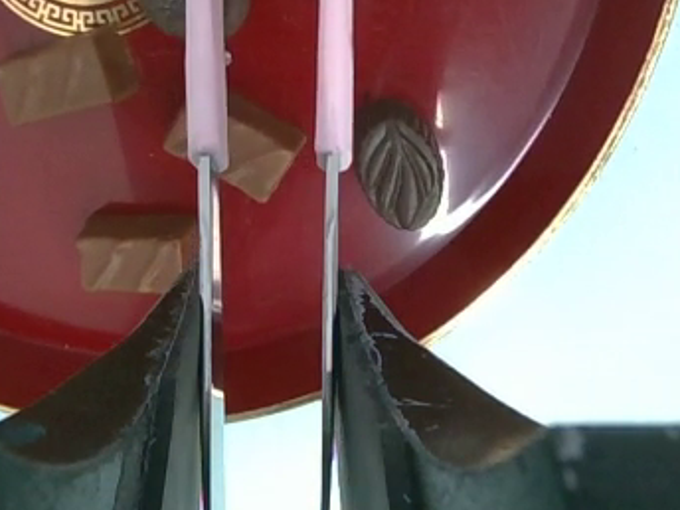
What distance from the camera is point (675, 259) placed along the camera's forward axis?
0.233 meters

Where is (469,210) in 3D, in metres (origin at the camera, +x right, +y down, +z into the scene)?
(0.037, -0.013, 0.226)

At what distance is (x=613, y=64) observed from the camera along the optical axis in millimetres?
194

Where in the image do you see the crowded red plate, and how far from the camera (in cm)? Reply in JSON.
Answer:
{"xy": [532, 107], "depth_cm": 21.4}

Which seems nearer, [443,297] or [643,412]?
[443,297]

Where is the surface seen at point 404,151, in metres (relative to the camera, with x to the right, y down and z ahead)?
(0.017, -0.028, 0.206)

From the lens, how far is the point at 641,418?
0.256m

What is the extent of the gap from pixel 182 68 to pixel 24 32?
48 mm

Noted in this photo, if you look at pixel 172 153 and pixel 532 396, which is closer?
pixel 172 153

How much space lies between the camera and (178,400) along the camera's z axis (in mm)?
86

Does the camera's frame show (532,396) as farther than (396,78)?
Yes

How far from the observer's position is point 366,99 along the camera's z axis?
216mm

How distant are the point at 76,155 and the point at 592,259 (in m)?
0.158

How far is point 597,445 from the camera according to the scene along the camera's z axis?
3.6 cm

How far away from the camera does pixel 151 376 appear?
93 mm

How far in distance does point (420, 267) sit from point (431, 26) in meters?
0.070

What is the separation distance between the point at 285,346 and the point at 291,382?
0.54 inches

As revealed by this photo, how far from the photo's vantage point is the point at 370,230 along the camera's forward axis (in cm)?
23.0
